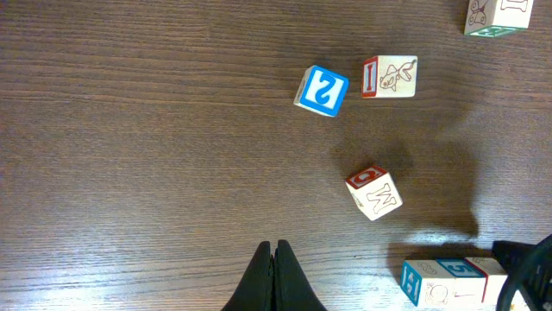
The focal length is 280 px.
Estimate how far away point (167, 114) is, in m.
0.23
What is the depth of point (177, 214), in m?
0.24
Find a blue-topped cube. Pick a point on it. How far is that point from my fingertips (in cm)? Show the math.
Where the fingertips would meet: pixel (273, 255), depth ~ 9.5 cm
Blue-topped cube: pixel (324, 85), depth ~ 20.4 cm
Ahead = object depth - fingertip depth = 20.4 - 9.5 = 10.9 cm
Right of the fingertips ~ 3.6 cm
Down from the fingertips ~ -8.5 cm
Total distance = sqrt(ahead**2 + right**2 + down**2) = sqrt(10.9**2 + 3.6**2 + (-8.5)**2) = 14.3 cm
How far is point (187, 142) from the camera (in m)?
0.23
